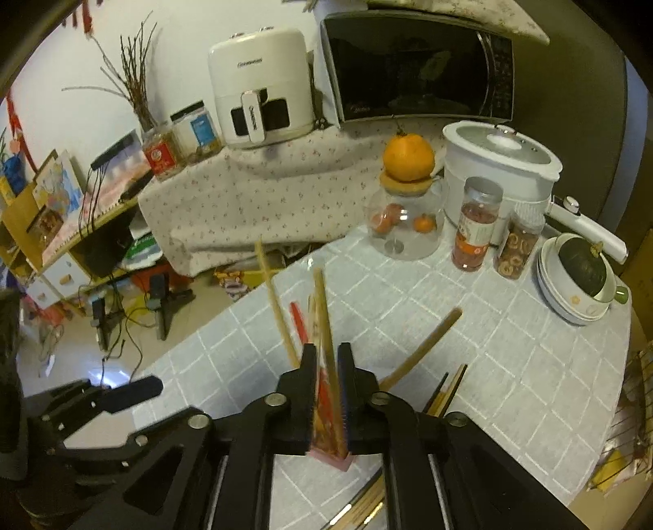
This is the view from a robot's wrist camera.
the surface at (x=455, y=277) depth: 365 mm
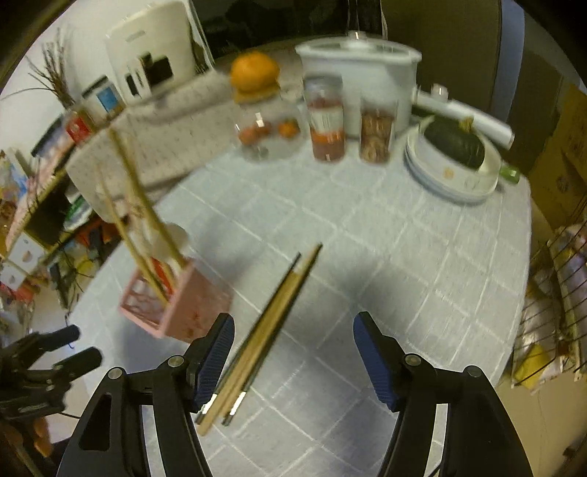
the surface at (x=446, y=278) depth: 234 mm
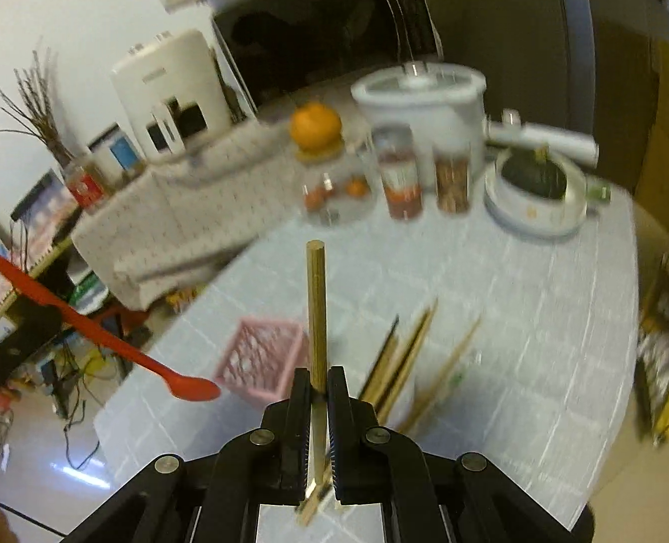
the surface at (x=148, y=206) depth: 626 mm
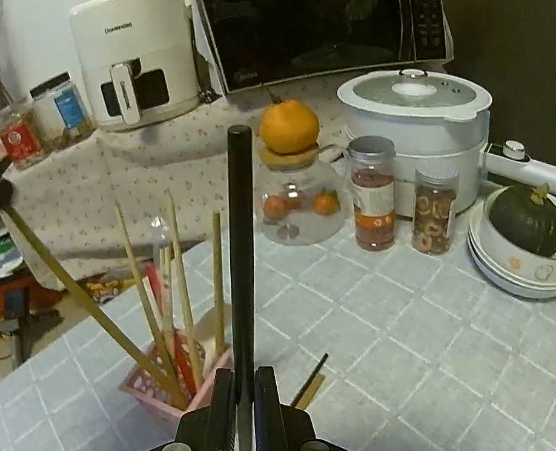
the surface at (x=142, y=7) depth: 570 mm
